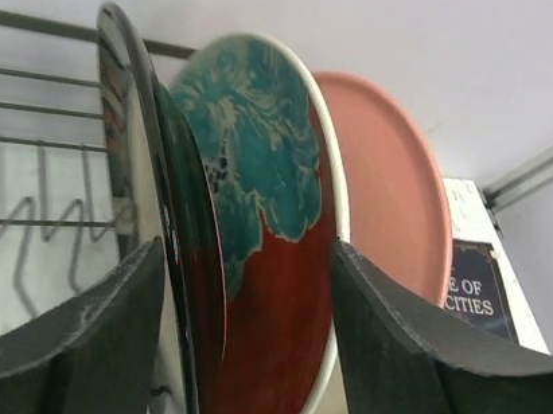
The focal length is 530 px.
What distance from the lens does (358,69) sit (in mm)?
402

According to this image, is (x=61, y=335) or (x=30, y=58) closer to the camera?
(x=61, y=335)

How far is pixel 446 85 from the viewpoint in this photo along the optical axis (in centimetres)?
45.2

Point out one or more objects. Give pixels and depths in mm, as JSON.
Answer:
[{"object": "teal flower", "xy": [256, 152], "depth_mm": 271}]

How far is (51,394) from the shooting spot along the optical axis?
0.07m

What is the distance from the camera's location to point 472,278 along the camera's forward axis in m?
0.53

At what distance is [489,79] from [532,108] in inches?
3.80

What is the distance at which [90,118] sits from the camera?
1.181 feet

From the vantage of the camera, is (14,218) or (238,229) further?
(14,218)

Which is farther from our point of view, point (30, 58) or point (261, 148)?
point (30, 58)

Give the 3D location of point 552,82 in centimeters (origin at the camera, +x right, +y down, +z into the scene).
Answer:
(25.5, -11.6, 49.0)

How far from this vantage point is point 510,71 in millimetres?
456

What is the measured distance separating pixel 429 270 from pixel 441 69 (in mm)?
240

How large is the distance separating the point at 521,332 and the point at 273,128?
0.45 m

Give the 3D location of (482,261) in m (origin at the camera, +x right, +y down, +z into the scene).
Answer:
(0.208, 0.055, 0.545)

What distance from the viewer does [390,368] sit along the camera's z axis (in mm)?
86

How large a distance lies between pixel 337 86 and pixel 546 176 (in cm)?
45.6

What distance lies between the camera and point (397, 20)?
360mm
